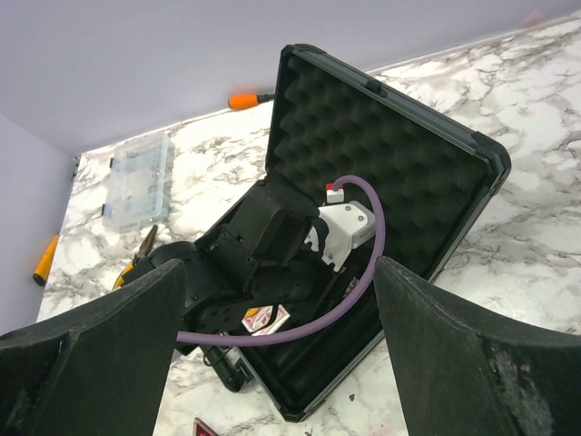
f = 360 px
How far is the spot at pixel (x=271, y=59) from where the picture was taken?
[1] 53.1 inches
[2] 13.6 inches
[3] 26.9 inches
[3]
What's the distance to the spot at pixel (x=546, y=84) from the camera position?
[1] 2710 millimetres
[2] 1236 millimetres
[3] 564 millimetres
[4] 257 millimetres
[3]
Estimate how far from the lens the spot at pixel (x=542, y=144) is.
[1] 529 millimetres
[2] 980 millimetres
[1]
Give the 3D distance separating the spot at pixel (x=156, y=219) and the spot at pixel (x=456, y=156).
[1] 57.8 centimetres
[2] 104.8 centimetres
[1]
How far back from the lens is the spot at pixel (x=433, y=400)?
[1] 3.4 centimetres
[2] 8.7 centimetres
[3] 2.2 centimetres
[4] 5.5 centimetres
[2]
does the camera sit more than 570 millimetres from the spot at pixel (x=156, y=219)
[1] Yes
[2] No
[1]
